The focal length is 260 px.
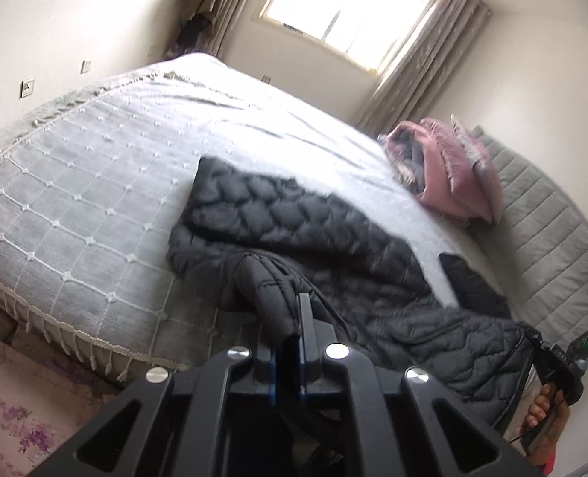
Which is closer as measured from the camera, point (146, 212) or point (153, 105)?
point (146, 212)

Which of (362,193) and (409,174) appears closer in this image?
(362,193)

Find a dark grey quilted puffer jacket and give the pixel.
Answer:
(296, 226)

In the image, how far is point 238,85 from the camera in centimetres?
111.9

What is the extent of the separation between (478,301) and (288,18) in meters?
2.666

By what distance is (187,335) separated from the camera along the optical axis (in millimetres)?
277

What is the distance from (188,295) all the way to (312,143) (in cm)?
81.1

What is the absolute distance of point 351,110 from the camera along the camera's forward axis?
2.399 m

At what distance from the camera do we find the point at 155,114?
1.925 ft

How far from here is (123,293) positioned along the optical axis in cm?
26.7

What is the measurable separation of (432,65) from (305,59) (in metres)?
1.242

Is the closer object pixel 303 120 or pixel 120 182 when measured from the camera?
pixel 120 182

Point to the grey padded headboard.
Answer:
[553,223]

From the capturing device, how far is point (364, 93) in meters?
2.277

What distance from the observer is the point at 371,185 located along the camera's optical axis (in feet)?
3.104

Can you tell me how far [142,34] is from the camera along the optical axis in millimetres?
1178

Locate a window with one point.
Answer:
(348,6)

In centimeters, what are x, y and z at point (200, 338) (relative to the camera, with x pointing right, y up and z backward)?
(-11.0, -11.8, -28.3)

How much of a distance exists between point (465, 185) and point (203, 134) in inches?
45.00

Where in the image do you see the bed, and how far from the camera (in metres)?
(82, 188), 0.324 metres

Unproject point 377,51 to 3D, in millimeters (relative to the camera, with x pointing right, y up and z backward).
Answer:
(847, 1868, -2062)
